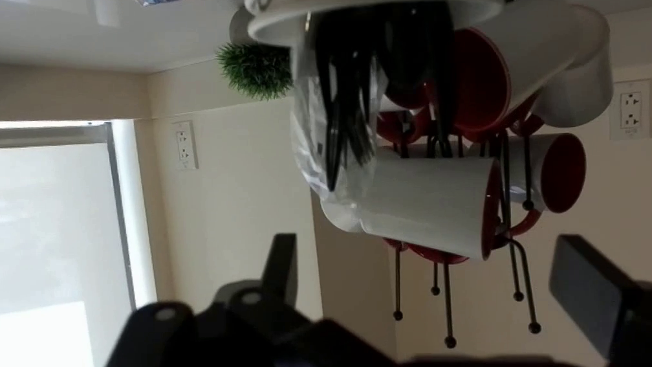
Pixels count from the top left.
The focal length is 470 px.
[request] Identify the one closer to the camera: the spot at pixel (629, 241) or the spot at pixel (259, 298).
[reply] spot at pixel (259, 298)
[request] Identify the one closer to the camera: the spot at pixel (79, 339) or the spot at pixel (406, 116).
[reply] spot at pixel (406, 116)
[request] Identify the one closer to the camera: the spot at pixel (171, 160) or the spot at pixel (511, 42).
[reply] spot at pixel (511, 42)
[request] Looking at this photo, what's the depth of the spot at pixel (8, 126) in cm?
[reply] 98.1
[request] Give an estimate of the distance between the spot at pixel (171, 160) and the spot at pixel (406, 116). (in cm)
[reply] 82.0
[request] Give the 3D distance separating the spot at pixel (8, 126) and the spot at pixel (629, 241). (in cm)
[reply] 128.8
